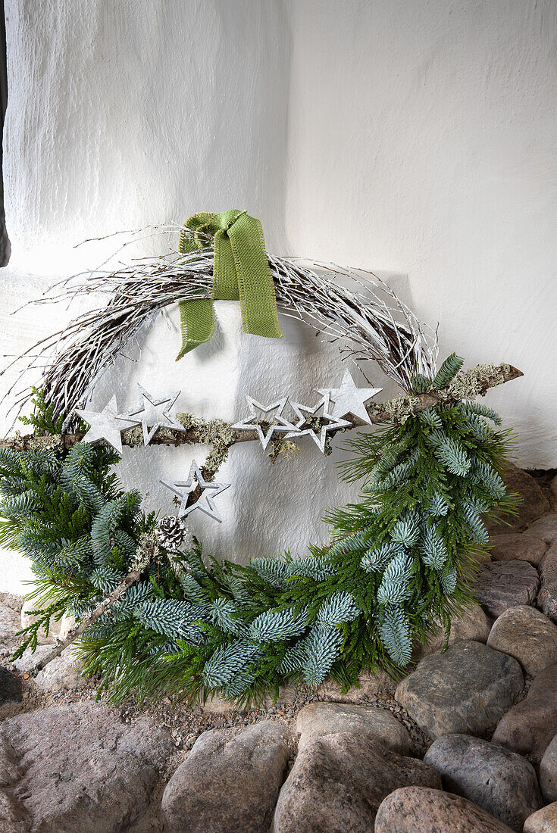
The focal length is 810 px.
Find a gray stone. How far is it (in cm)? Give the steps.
Pixel: (460, 690)
Edges: (402, 705), (522, 675)
Size in pixels = √((522 - 402)² + (705 - 675)²) = 124 px
Real size ≈ 11.6 cm
Depth = focal length · real size / size in pixels = 810 · 11.6 / 124 = 75.8 cm
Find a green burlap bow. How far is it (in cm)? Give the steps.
Pixel: (229, 276)
Edges: (227, 211), (244, 332)
Size in pixels = √((244 - 227)² + (332 - 211)²) = 122 px
Real size ≈ 12.9 cm
Depth = focal length · real size / size in pixels = 810 · 12.9 / 122 = 85.6 cm
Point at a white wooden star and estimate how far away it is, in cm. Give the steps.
Pixel: (190, 488)
Edges: (162, 480), (221, 518)
Size in pixels = √((221 - 162)² + (518 - 480)²) = 70 px
Real size ≈ 7.2 cm
Depth = focal length · real size / size in pixels = 810 · 7.2 / 70 = 83.3 cm
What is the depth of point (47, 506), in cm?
81.8
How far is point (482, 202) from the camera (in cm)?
109.0
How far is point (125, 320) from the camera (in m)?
0.877
